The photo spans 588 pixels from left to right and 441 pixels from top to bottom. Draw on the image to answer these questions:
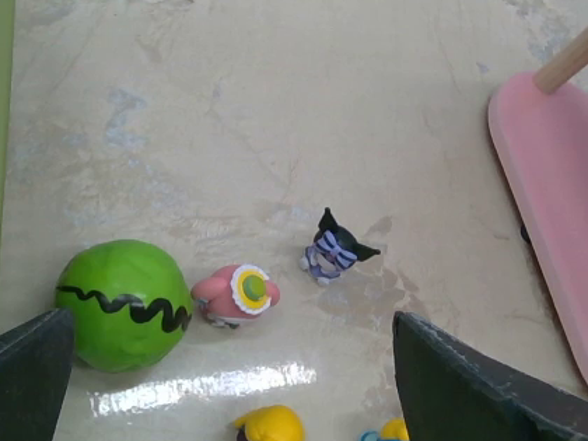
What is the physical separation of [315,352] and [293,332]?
0.023 m

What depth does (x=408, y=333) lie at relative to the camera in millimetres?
132

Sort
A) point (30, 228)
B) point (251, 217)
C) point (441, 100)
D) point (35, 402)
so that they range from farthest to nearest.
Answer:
point (441, 100) → point (251, 217) → point (30, 228) → point (35, 402)

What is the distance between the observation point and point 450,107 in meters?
0.594

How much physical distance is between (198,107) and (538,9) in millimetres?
531

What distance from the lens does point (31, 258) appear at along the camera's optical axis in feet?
1.189

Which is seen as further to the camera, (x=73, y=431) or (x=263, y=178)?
(x=263, y=178)

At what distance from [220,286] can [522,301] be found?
306mm

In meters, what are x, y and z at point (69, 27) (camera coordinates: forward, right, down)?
(0.457, -0.192, -0.166)

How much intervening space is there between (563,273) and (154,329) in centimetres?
38.1

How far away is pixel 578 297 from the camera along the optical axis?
1.640 feet

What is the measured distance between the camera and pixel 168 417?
35.2 cm

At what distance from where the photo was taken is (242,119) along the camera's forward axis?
483 millimetres

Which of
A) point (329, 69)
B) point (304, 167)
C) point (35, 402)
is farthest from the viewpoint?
point (329, 69)

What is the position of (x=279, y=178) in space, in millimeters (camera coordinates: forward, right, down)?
(471, -13, -36)

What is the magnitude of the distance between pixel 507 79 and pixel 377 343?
346mm

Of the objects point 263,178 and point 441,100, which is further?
point 441,100

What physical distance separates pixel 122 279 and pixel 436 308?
28.1 cm

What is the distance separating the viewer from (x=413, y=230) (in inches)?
19.70

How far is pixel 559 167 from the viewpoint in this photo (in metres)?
0.571

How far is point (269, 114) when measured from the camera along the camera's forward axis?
498 mm

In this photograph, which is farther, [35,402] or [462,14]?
[462,14]

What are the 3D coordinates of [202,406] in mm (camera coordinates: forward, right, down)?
(363, -62, 126)
